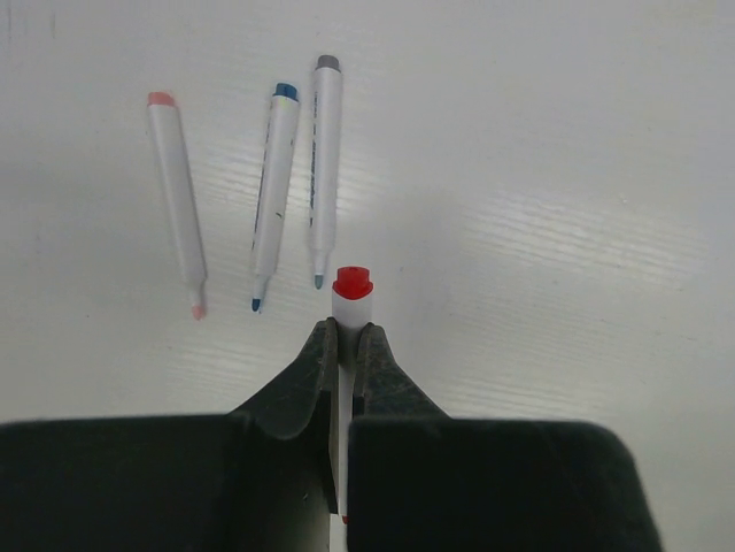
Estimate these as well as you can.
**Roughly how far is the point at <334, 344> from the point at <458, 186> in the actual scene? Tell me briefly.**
14 centimetres or so.

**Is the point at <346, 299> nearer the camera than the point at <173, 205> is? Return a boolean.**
True

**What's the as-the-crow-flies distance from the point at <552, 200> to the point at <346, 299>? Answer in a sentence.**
They're about 14 centimetres apart.

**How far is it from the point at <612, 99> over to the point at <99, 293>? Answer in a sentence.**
It comes to 28 centimetres.

